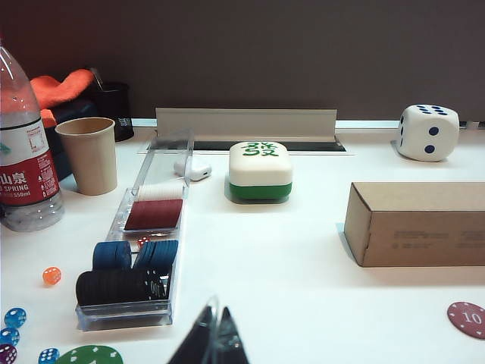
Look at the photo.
Input: left or right of the jaws: the white-and-green case at pixel (261, 171)
Output: From what I can see, right.
Input: the box at pixel (420, 224) less than 60 cm from the end effector fingertips
Output: Yes
Input: Camera view: the paper cup at pixel (86, 155) left or right of the gripper?
Output: From what I can see, left.
Input: How far off is the red chip at pixel (467, 318) from the hand's fingertips? Use cm.
Output: Distance is 29.6 cm.
Input: Determine the axial distance between the fingertips and the paper cup at pixel (86, 155). Use cm.
Output: Around 34.7 cm forward.
